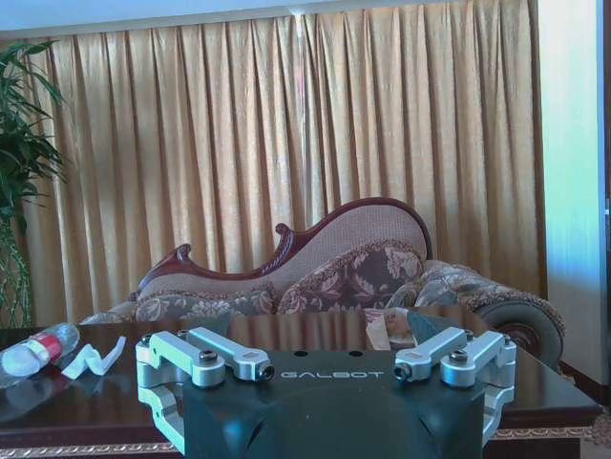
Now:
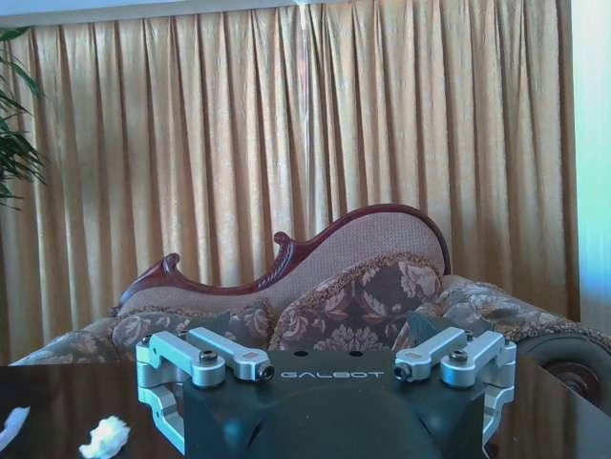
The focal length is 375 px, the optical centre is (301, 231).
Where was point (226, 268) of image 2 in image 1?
[231, 257]
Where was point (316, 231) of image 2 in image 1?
[313, 222]
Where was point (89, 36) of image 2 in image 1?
[101, 45]
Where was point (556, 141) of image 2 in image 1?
[529, 138]
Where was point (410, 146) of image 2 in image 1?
[397, 144]
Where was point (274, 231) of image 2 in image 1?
[275, 223]
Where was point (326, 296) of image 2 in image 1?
[322, 279]
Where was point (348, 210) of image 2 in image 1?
[342, 203]
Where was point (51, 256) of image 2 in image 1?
[70, 249]
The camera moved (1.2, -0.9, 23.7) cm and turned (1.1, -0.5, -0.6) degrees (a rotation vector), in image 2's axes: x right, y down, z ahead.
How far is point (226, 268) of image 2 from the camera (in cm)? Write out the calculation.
Same point in image 1: (231, 257)
Lens distortion: small
With the camera's turn undone = (231, 257) rotated by (-1.1, 0.5, 0.6) degrees = (234, 263)
Parallax in x = 234 - 226 = 8 px, too small to triangulate
Depth ≈ 239.7 cm
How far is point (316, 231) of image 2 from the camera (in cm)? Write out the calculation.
Same point in image 1: (313, 222)
Lens distortion: small
With the camera's turn undone = (313, 222) rotated by (-1.1, 0.5, 0.6) degrees = (316, 229)
Parallax in y = 229 - 231 = -2 px, too small to triangulate
Depth ≈ 234.8 cm
